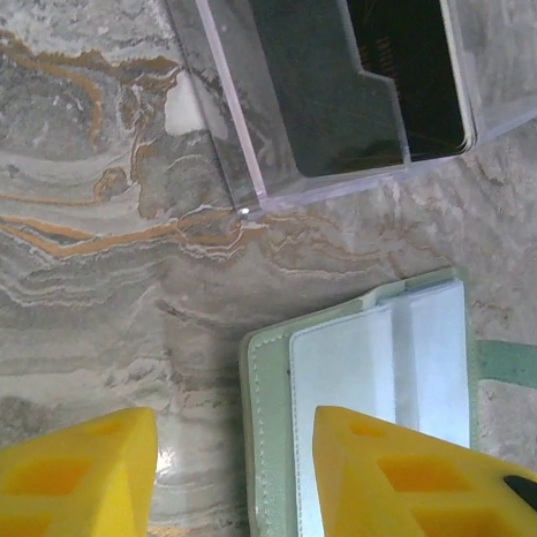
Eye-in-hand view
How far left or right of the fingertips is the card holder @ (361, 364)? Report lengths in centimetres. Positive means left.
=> -4.3
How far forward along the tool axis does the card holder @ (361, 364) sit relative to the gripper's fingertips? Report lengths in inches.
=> 2.2
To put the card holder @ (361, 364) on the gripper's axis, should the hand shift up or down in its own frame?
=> down
